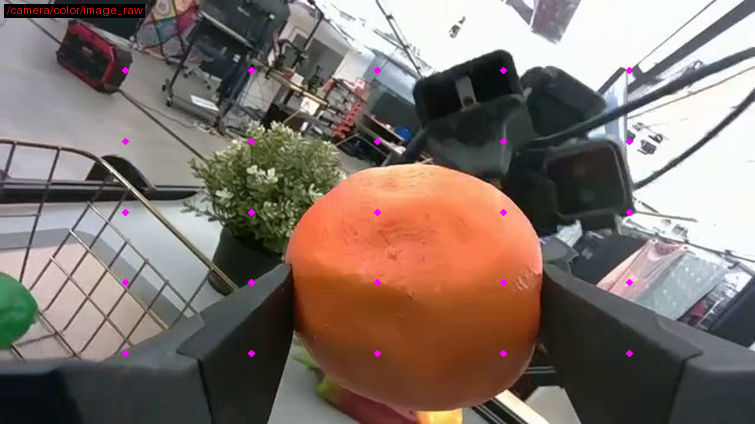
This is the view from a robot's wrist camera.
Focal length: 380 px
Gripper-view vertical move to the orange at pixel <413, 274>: up
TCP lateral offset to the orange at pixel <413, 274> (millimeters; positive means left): +3
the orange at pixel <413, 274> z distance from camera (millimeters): 85
